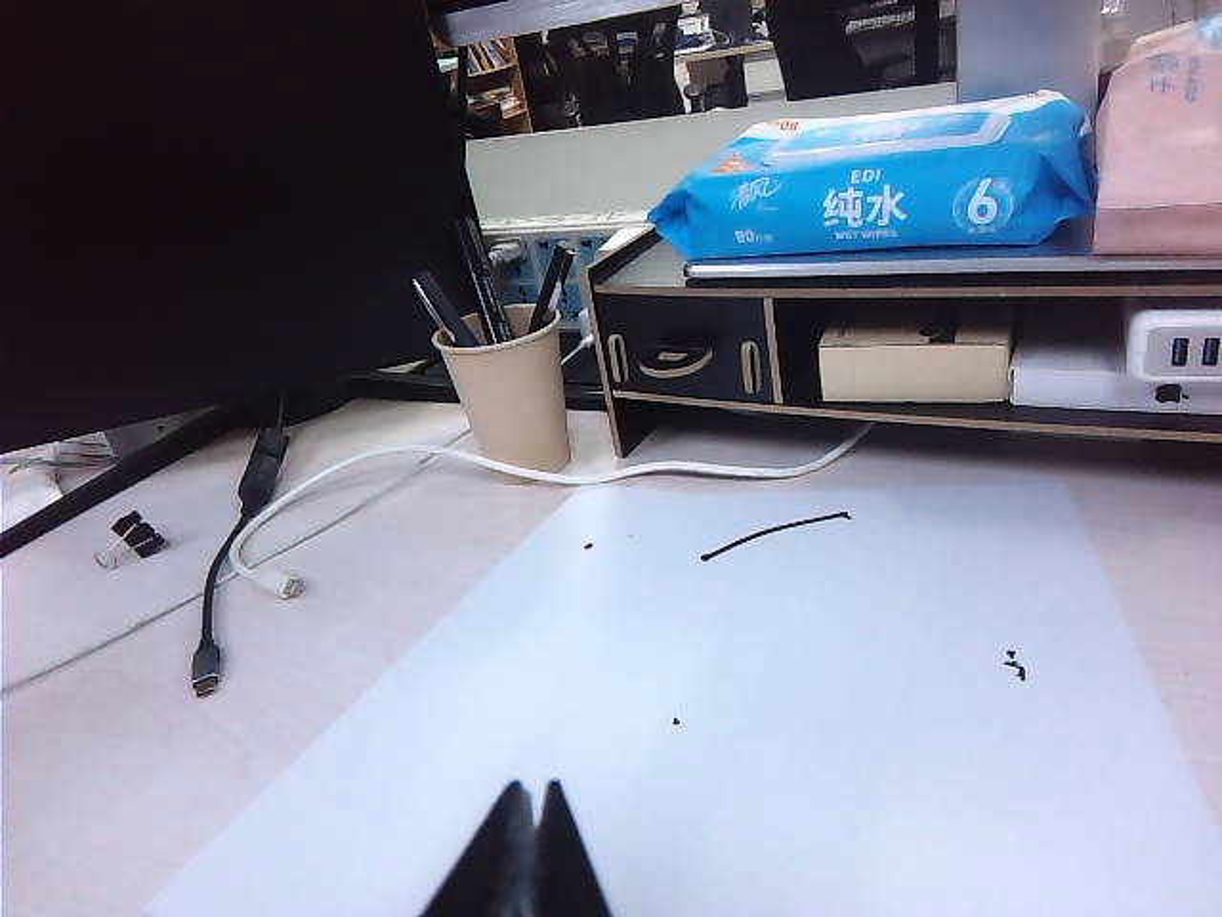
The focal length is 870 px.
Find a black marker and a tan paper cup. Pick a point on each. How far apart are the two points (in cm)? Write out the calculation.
Black marker: pixel (562, 256), depth: about 49.9 cm
Tan paper cup: pixel (510, 383), depth: about 49.4 cm
Offset in the image plane: about 7.8 cm
Depth offset = 49.9 - 49.4 = 0.5 cm
Total distance = sqrt(offset in the image plane^2 + depth offset^2) = sqrt(7.8^2 + 0.5^2) = 7.8 cm
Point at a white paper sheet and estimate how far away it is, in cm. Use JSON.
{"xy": [860, 763], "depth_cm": 30.1}
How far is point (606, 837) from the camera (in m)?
0.291
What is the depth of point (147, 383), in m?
0.589
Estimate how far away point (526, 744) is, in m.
0.335
